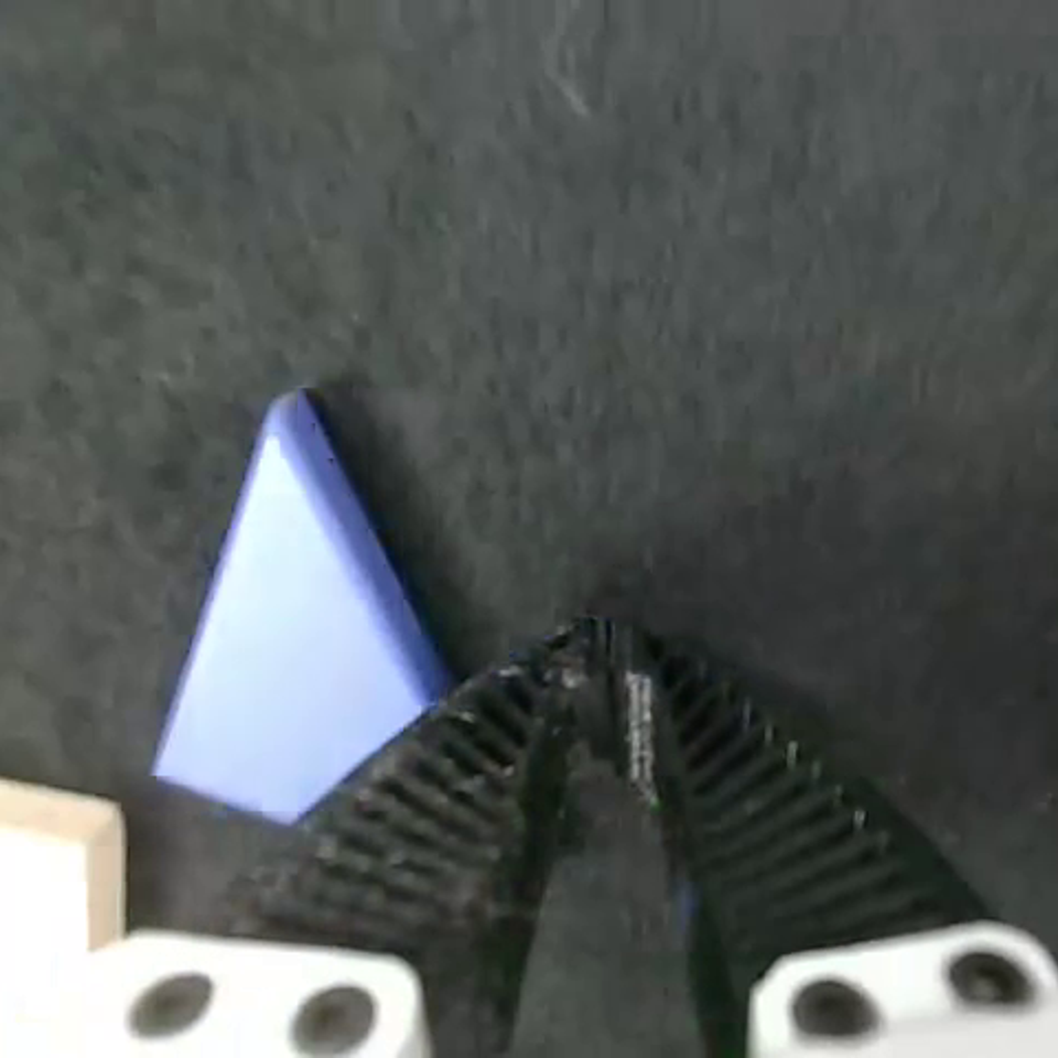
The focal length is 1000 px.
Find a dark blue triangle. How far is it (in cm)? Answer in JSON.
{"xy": [300, 631], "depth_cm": 11.4}
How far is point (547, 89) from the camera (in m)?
0.096
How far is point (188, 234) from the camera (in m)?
0.100
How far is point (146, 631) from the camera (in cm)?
11.6
